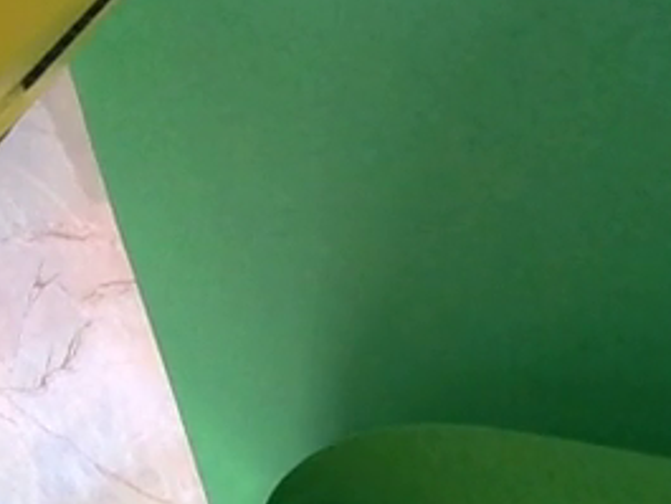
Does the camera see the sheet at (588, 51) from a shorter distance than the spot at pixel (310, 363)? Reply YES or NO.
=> YES
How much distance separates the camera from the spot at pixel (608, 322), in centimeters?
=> 7.3
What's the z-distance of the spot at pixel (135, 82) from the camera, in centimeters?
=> 9.4
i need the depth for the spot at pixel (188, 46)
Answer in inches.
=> 3.4
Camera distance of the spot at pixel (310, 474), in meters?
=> 0.088
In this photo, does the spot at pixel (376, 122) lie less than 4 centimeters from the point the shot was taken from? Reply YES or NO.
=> NO
